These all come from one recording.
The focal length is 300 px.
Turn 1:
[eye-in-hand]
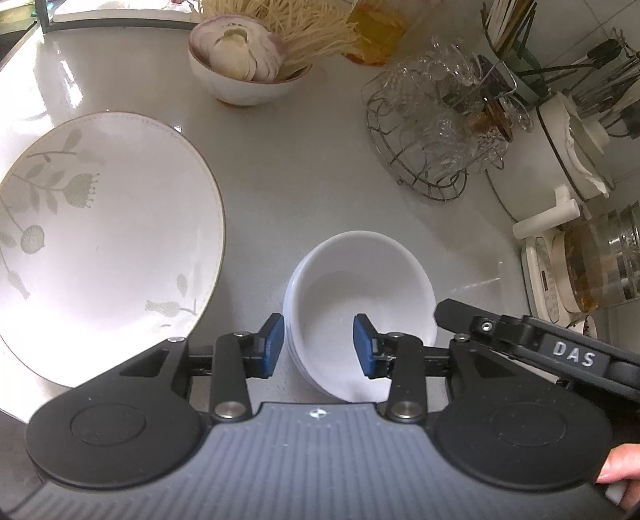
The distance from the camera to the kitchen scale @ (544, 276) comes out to 36.5 cm.
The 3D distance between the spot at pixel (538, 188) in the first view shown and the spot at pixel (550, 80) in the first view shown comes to 23.3 cm.
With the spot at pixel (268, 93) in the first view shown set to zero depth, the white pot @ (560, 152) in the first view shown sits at 6.9 cm.
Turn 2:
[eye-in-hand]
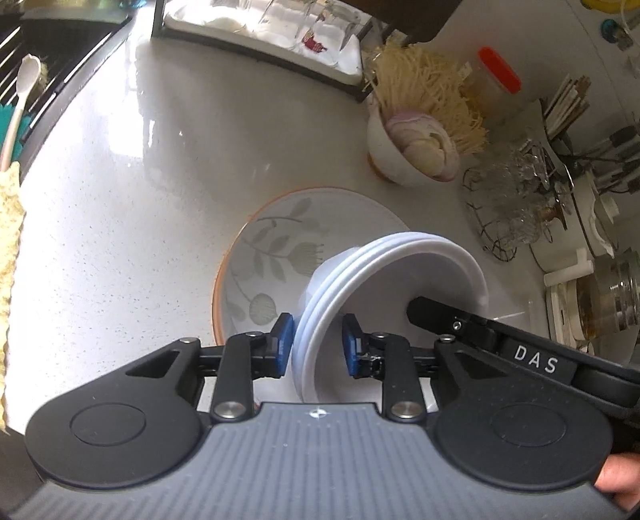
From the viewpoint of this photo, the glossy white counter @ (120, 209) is 19.6 cm away.
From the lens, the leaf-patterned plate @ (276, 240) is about 21.4 cm away.
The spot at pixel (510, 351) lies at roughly 10.9 cm from the camera.
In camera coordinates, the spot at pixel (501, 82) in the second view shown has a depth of 34.7 cm.
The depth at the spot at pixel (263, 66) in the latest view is 31.2 cm.
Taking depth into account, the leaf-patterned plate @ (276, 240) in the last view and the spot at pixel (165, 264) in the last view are 8.6 cm apart.
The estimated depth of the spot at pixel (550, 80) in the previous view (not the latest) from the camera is 34.8 cm.
